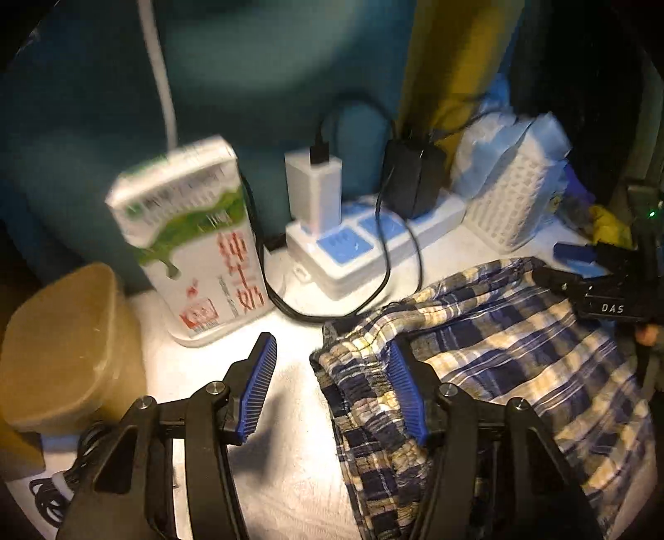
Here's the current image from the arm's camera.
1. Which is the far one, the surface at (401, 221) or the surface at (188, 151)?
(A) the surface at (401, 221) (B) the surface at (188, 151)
A
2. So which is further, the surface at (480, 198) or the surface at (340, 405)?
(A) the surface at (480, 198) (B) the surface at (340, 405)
A
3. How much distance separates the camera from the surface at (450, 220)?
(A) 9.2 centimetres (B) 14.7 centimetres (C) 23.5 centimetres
C
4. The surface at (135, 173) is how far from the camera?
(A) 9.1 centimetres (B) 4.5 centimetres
A
